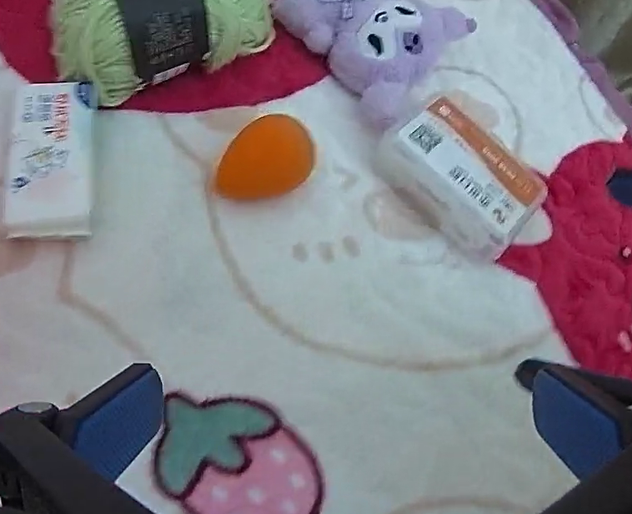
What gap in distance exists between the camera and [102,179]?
295 millimetres

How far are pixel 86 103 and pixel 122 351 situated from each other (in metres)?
0.121

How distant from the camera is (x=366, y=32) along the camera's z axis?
13.51 inches

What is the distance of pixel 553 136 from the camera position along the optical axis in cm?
39.4

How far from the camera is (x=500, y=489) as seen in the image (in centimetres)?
28.4

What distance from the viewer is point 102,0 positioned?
0.868 ft

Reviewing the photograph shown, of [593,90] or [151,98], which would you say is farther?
[593,90]

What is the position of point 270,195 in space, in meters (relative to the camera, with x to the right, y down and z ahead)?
(-0.023, -0.031, 0.311)

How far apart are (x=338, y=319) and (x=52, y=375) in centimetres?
13.7

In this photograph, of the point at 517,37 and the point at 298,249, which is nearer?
the point at 298,249

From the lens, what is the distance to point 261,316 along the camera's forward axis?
292 mm

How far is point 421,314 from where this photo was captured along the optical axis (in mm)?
316

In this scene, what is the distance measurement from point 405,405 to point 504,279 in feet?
0.321

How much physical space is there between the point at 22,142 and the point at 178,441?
156 mm

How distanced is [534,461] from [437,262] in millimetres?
119

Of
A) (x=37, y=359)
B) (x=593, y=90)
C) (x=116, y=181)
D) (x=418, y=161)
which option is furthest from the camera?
(x=593, y=90)

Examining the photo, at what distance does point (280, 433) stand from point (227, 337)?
5.0 cm

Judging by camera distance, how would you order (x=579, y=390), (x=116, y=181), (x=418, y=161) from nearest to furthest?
(x=579, y=390) < (x=116, y=181) < (x=418, y=161)

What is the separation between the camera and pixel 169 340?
27.6cm

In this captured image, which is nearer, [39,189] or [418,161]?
[39,189]

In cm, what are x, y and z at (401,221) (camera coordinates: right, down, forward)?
(4.6, -1.9, 33.7)

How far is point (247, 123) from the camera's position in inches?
13.12

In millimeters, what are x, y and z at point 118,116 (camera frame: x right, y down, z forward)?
(-104, -73, 310)
